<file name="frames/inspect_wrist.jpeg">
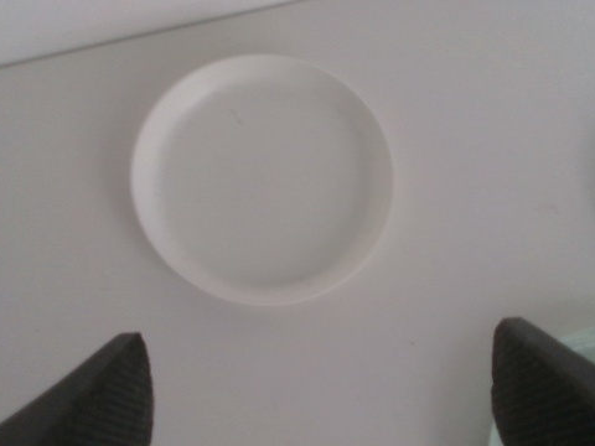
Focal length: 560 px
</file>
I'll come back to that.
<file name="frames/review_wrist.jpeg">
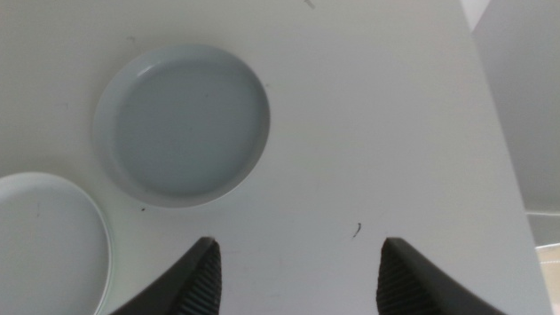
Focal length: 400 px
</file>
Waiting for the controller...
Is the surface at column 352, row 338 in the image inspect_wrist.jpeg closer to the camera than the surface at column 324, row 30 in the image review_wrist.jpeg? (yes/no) Yes
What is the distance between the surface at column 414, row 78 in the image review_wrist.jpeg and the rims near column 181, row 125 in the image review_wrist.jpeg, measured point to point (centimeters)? 25.1 cm
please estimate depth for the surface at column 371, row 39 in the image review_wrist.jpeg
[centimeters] 43.9 cm
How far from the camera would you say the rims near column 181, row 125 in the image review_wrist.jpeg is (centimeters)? 43.1 cm
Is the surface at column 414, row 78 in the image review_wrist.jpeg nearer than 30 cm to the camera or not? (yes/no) No
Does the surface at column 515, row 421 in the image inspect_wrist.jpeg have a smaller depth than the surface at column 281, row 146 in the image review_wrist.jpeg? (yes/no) Yes
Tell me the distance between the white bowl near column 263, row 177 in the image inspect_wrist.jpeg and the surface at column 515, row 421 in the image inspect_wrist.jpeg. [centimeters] 32.7 cm
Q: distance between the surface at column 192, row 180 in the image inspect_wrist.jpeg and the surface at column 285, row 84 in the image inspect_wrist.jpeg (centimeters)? 10.6 cm
